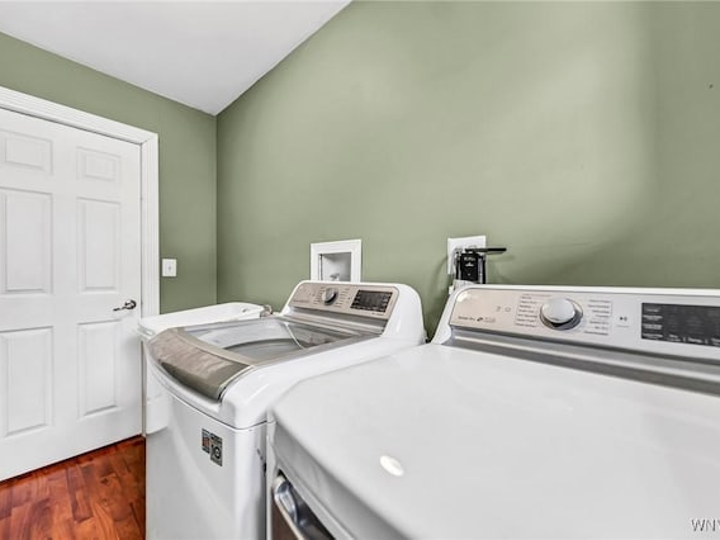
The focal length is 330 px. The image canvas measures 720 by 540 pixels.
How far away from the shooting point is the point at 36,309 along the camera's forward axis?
70.4 inches

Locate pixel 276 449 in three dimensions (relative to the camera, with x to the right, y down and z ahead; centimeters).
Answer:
(-14, 30, 55)

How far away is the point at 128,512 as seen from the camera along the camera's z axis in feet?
4.89

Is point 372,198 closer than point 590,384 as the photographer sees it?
No

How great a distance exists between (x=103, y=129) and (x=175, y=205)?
1.88 feet

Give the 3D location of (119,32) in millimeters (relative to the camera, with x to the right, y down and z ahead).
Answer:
(-1241, -1229, 1682)

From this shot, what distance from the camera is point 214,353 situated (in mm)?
786

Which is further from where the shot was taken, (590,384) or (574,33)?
(574,33)

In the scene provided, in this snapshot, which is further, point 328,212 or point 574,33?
point 328,212

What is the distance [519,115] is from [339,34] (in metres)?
1.05

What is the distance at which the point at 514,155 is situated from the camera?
1020 millimetres

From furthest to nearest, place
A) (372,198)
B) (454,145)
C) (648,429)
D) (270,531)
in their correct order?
(372,198), (454,145), (270,531), (648,429)

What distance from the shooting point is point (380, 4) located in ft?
4.54

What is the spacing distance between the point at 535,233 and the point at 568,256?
111 mm

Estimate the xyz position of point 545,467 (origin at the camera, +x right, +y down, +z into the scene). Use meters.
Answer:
(0.20, 0.21, 0.35)

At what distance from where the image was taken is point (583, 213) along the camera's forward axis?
2.92 ft

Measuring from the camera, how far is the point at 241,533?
0.62m

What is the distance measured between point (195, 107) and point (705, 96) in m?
2.71

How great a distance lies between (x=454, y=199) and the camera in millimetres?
1160

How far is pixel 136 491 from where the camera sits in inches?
64.5

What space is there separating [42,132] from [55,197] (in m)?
0.35

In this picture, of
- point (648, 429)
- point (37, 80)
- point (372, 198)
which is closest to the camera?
point (648, 429)

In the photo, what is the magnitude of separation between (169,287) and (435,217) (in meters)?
1.96
